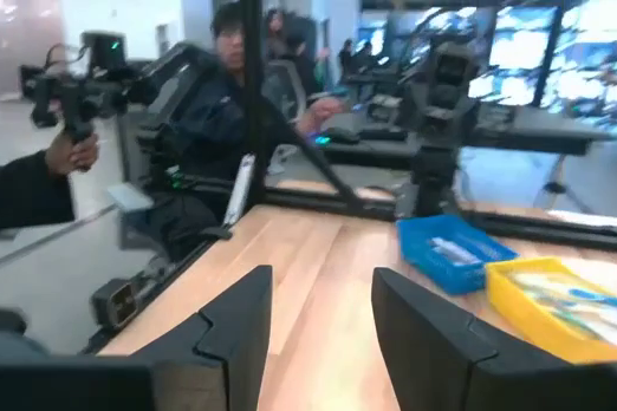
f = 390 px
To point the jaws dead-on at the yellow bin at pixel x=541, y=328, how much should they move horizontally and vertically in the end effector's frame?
269 millimetres right and 216 millimetres down should do it.
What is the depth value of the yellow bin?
429 millimetres or so.
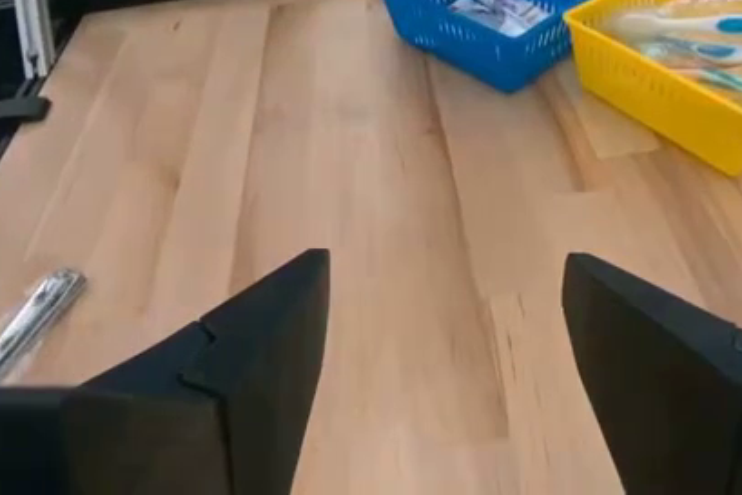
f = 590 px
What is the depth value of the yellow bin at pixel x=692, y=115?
343 millimetres or so.
